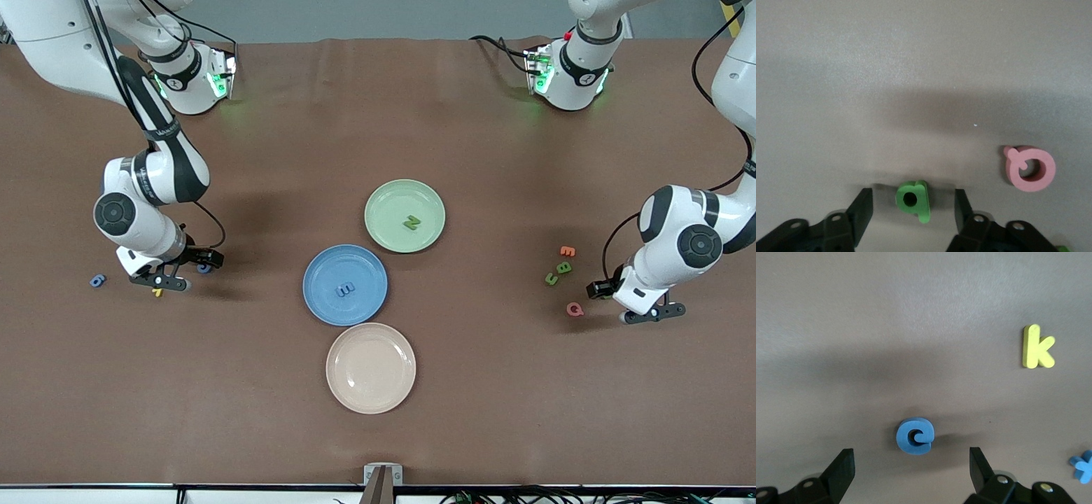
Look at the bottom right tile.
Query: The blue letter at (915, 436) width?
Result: 1.2 inches
